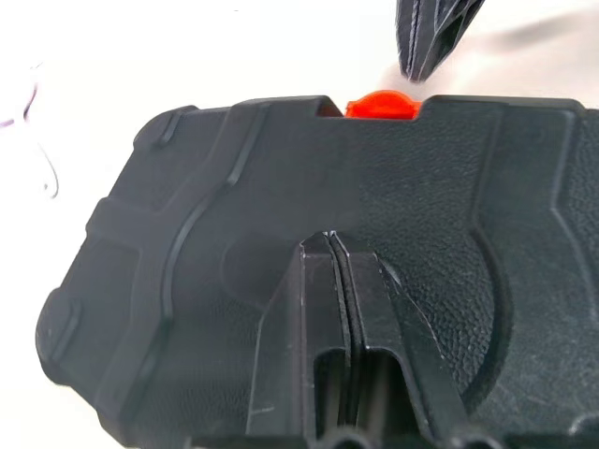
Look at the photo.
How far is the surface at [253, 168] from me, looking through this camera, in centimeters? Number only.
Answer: 13.7
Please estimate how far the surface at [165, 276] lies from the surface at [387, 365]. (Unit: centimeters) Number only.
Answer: 10.0
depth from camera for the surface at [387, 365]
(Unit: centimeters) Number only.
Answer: 5.9
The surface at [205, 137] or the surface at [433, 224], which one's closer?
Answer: surface at [433, 224]
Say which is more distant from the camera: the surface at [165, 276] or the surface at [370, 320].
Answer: surface at [165, 276]
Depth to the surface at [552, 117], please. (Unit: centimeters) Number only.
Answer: 10.1
